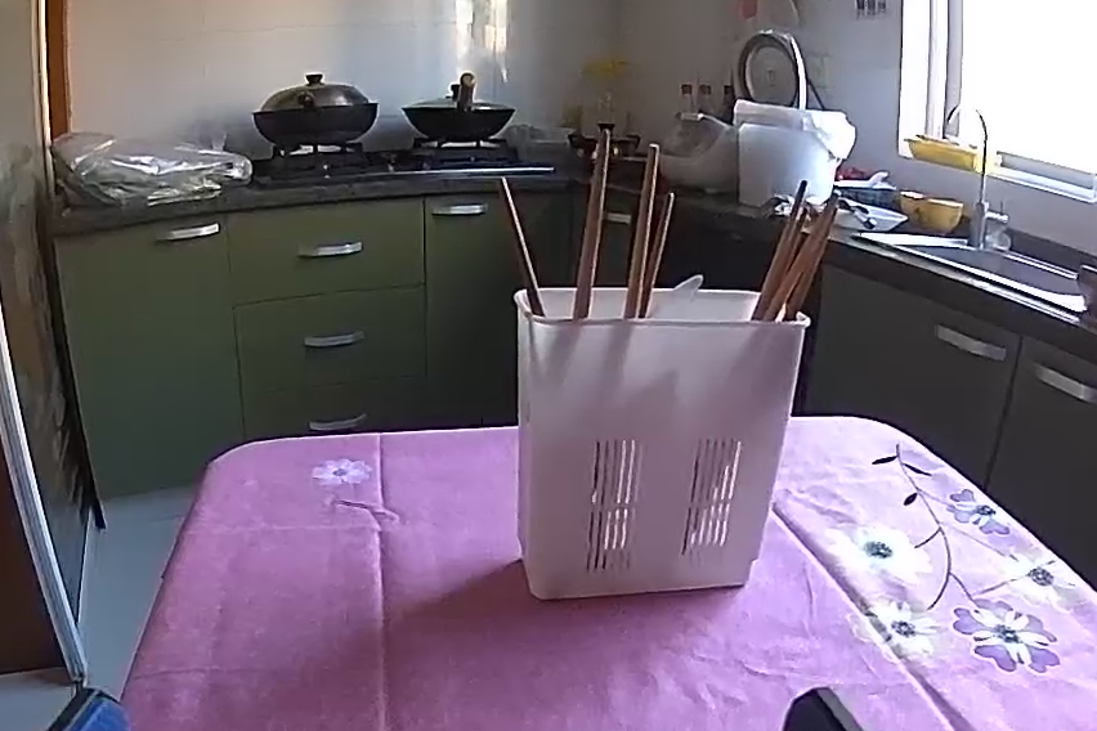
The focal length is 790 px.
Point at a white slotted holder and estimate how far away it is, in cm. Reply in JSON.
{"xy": [652, 429], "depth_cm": 37.9}
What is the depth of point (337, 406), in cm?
196.7
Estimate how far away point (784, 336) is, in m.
0.360
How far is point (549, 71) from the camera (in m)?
2.296
